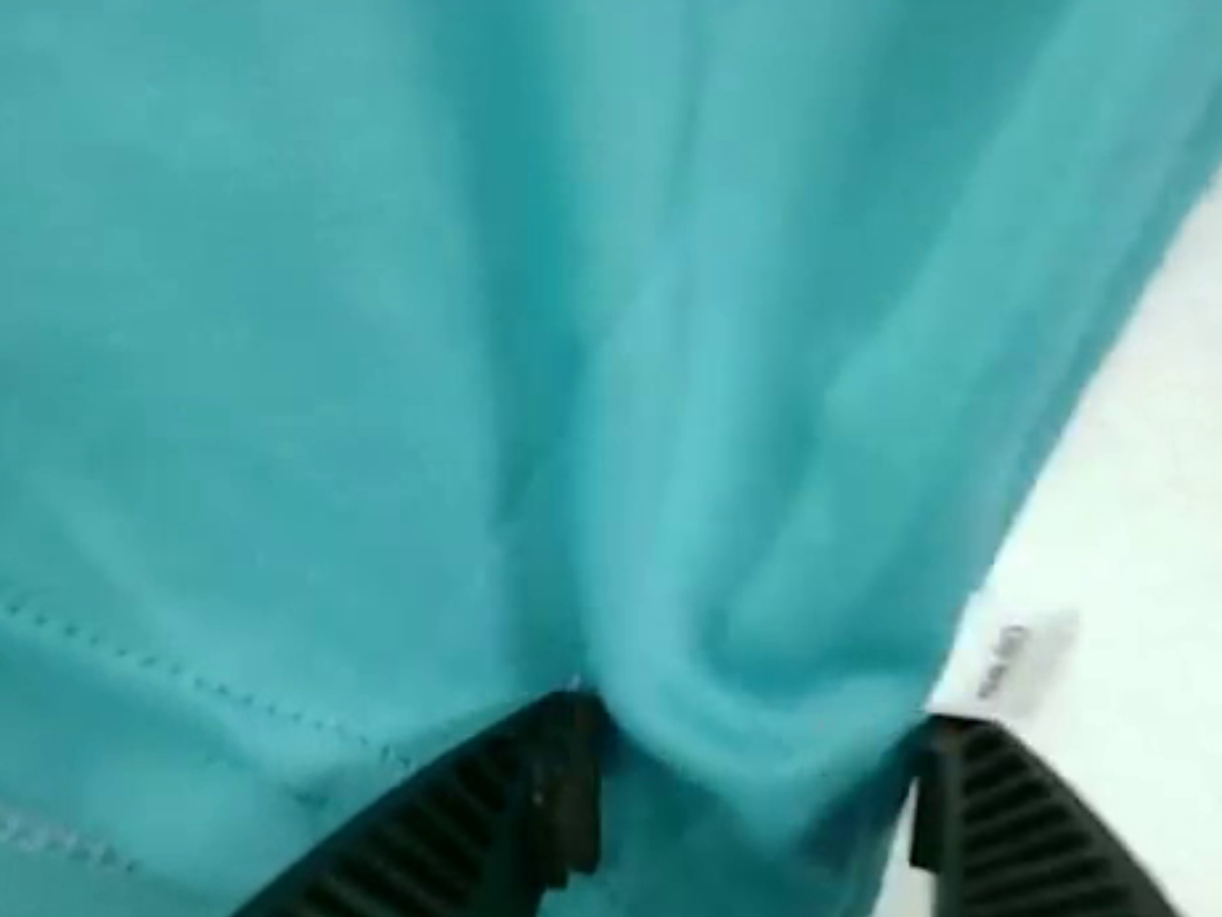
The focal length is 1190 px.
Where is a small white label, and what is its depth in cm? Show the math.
Location: (1011, 650)
Opposite edges: (956, 641), (1054, 681)
Size in pixels = sqrt((1054 - 956)^2 + (681 - 641)^2) = 106 px
Physical size: about 1.2 cm
Distance from the camera = focal length * physical size / size in pixels = 1190 * 1.2 / 106 = 13.5 cm
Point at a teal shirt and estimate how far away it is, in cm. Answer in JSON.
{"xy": [356, 340], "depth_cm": 11.4}
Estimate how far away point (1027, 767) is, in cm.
11.2
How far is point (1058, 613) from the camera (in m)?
0.13
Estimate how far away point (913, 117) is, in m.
0.11
